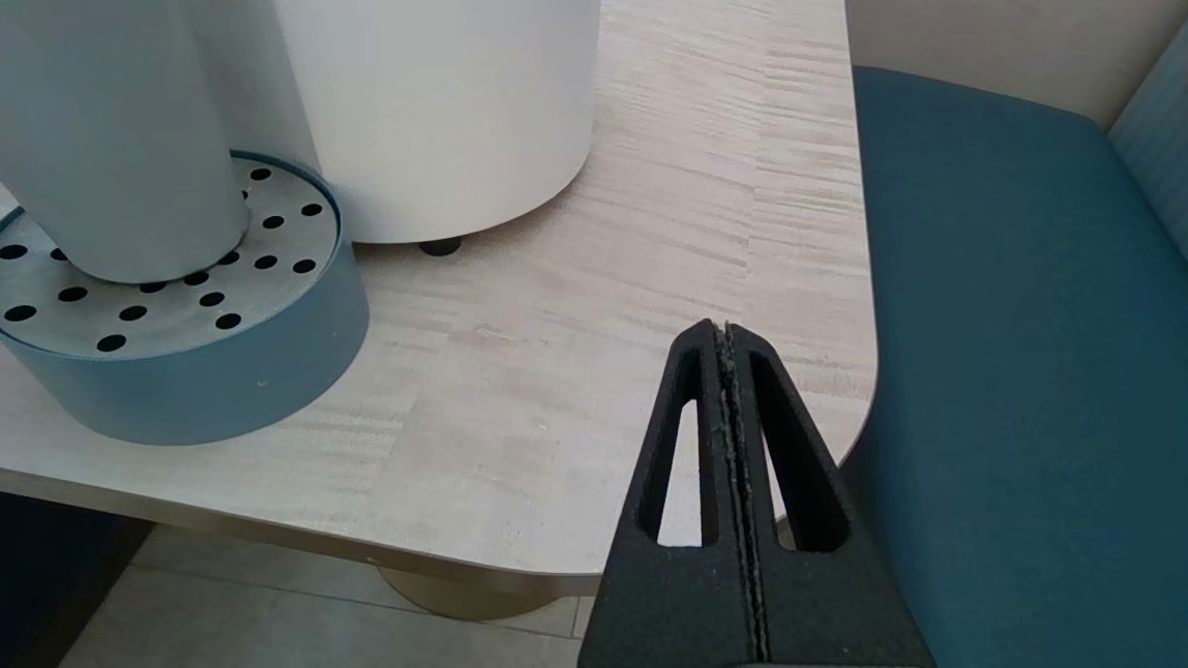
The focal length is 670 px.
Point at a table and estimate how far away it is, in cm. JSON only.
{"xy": [572, 342], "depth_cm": 28.9}
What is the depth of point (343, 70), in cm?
23.8
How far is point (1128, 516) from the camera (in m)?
0.541
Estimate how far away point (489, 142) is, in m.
0.287
